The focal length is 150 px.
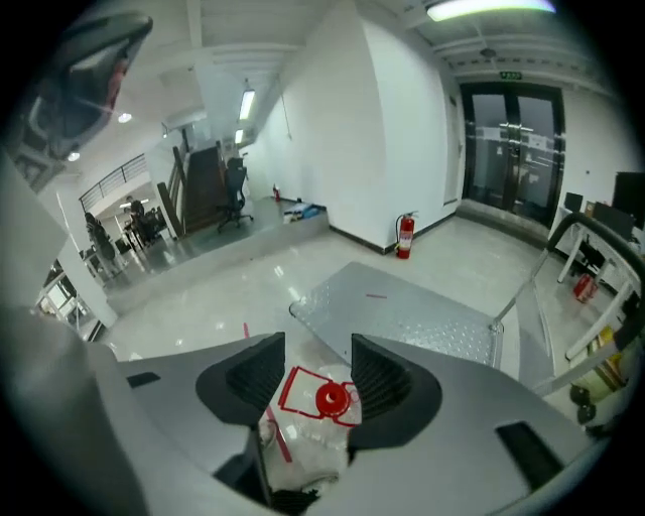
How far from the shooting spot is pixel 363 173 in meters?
1.289

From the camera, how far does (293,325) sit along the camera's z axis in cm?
96.3

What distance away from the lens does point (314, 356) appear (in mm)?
767

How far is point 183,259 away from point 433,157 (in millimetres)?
3240

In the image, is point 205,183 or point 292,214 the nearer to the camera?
point 292,214

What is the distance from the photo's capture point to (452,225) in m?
1.983

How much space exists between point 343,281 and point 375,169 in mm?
995

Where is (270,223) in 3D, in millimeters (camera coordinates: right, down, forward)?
(-713, -534, 2062)

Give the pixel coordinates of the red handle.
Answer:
(284,390)

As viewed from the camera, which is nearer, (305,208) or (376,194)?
(376,194)

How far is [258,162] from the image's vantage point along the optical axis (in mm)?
4163

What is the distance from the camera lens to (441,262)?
4.190ft

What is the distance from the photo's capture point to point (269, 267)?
5.265 ft

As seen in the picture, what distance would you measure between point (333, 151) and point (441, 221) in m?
1.997

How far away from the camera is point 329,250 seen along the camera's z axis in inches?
69.04

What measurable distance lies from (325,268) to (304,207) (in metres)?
1.127

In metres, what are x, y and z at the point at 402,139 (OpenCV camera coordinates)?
(0.707, -1.054, 1.023)

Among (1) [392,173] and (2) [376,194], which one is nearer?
(1) [392,173]
